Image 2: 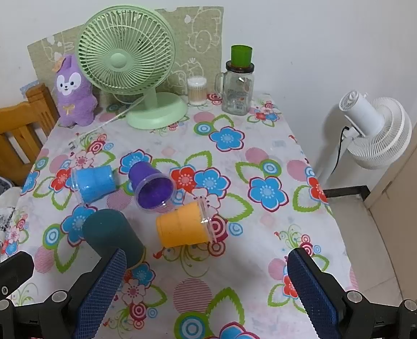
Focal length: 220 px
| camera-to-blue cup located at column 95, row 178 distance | 0.38 metres. |
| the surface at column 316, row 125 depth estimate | 0.83 metres. |
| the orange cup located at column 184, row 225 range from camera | 0.31 metres. |
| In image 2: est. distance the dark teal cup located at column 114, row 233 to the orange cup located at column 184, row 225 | 0.10 metres. |
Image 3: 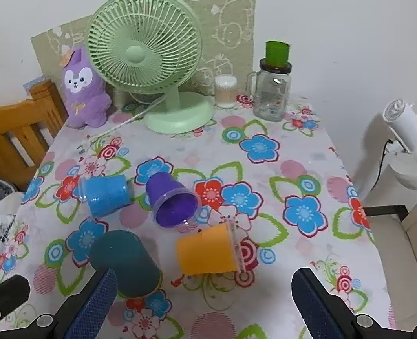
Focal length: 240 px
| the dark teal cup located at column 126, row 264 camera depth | 0.23 metres. |
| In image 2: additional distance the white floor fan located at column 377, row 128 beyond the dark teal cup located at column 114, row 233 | 0.33 metres. |
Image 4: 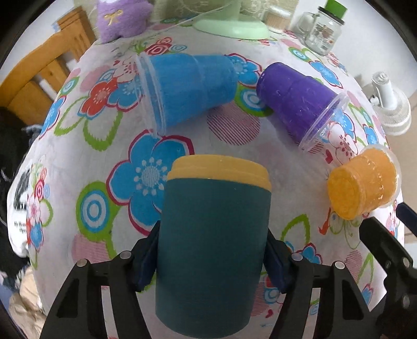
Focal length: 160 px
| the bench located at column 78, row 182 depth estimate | 0.13 metres. |
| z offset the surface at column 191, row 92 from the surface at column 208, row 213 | 0.03 metres. |
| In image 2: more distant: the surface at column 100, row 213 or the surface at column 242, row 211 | The surface at column 242, row 211. |
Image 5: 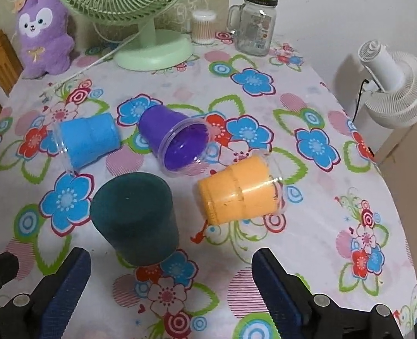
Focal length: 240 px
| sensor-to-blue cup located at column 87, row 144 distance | 0.27 metres. |
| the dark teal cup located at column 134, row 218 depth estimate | 0.16 metres. |
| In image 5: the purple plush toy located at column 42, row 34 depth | 0.35 metres. |
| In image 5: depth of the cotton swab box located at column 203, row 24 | 0.46 metres. |
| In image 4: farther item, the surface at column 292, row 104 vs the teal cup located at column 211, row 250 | The surface at column 292, row 104. |
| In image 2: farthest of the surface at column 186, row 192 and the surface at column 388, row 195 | The surface at column 388, row 195. |
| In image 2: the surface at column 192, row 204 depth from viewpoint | 0.33 metres. |
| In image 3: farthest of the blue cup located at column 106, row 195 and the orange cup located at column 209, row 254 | The blue cup. |
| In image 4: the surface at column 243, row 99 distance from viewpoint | 0.16 metres. |
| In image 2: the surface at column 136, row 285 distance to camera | 0.30 metres. |
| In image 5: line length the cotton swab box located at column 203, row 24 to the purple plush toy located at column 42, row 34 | 0.35 metres. |
